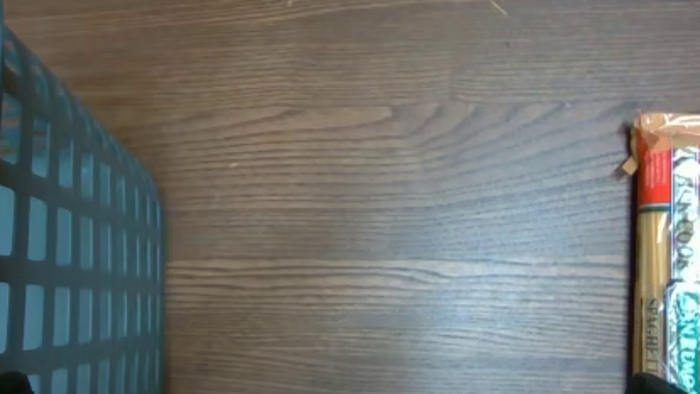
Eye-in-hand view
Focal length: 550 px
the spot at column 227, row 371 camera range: 16.4 in
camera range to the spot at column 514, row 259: 16.4 in
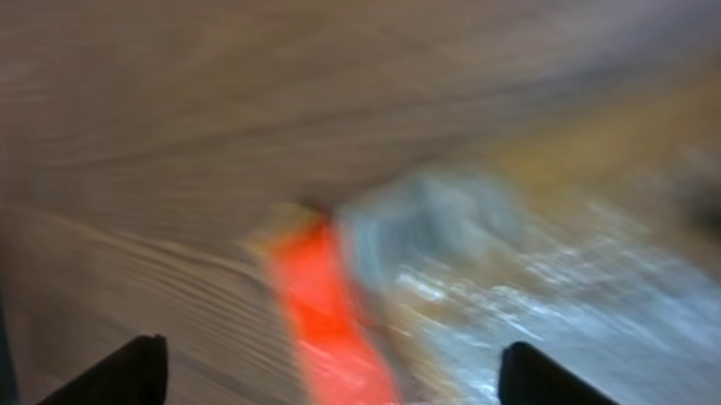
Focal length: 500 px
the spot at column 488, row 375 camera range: 7.5 in
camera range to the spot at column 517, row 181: 6.6 in
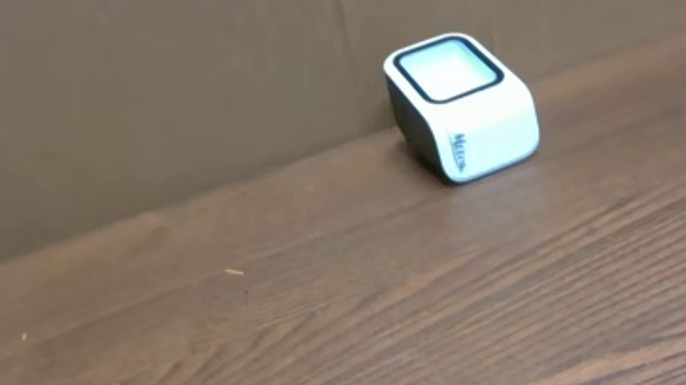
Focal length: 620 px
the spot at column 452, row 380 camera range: 12.9 in
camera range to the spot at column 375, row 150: 24.3 in
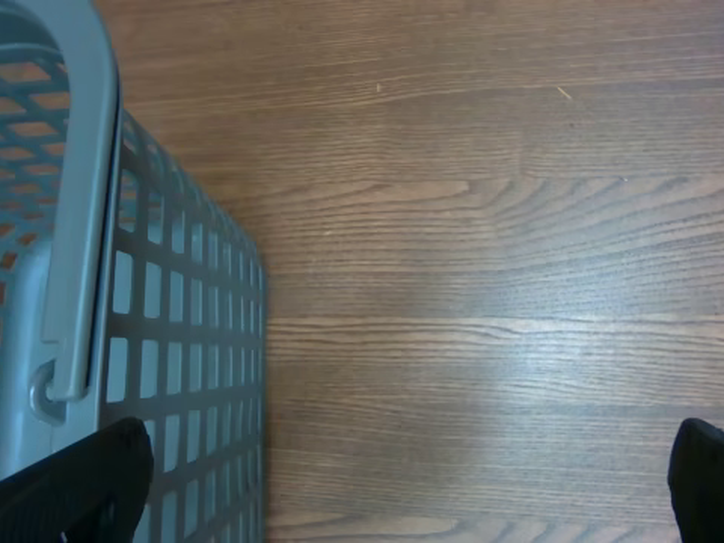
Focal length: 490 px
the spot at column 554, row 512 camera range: 14.8 in
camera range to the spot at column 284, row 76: 19.5 in
